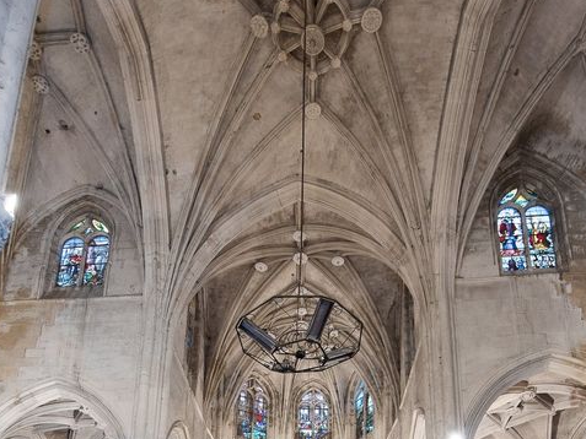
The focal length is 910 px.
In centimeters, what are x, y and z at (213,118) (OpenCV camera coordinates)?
(-182, -231, 2086)

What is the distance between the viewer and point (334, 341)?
30197 millimetres

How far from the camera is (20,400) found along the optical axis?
1945 centimetres

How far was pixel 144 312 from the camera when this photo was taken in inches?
794

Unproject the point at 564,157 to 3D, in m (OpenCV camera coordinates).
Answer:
(6.25, -1.43, 20.98)

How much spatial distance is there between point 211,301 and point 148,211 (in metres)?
6.80

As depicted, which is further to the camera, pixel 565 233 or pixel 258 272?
pixel 258 272

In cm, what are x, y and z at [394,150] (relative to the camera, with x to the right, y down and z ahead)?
(234, -159, 2098)

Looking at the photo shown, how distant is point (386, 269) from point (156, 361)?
9410 mm

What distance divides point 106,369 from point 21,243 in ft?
14.0

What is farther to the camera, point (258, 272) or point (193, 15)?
point (258, 272)

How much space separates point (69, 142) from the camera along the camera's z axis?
21.8 metres

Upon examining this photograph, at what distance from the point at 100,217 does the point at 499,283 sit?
31.7 ft

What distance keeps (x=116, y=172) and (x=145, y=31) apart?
12.5 feet

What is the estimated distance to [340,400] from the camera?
105 ft

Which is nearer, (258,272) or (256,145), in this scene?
(256,145)

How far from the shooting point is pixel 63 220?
22348 mm

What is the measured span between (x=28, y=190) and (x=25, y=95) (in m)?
2.65

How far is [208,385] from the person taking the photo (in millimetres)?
26940

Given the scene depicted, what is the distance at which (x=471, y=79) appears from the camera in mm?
19407

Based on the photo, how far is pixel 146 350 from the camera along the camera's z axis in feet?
64.4
